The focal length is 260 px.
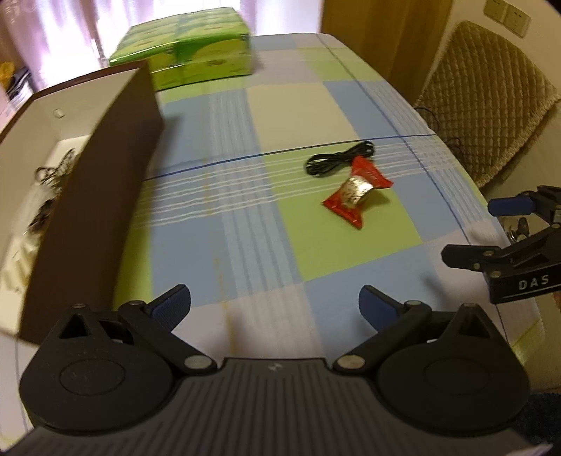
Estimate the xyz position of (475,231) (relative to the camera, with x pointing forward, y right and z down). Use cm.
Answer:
(27.4, 26.7, 1.1)

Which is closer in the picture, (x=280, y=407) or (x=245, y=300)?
(x=280, y=407)

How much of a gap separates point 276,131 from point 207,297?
241mm

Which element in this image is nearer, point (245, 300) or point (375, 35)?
point (245, 300)

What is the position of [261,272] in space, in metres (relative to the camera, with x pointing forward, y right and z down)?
(0.244, -0.014, 0.046)

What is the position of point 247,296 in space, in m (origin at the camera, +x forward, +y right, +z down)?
(0.231, -0.026, 0.066)

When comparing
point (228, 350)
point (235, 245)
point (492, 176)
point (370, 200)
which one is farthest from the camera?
point (492, 176)

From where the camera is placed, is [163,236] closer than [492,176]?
Yes

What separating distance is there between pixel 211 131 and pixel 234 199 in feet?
0.419

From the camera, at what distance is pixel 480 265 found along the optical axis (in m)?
0.143

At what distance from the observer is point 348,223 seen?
275 mm

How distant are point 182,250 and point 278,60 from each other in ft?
1.445

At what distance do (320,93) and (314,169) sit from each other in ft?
0.649

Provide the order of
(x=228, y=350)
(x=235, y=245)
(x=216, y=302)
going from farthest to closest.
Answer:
(x=235, y=245), (x=216, y=302), (x=228, y=350)

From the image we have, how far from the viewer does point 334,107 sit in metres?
0.390

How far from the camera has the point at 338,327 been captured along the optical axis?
216 mm

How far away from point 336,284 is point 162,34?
50.5 cm

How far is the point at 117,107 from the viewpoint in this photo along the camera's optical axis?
213 millimetres

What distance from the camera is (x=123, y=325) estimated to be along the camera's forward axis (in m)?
0.072

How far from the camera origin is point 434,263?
0.822 ft

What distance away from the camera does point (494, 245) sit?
263 millimetres

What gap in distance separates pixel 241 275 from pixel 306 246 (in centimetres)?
7.1

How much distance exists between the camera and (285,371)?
0.187 feet
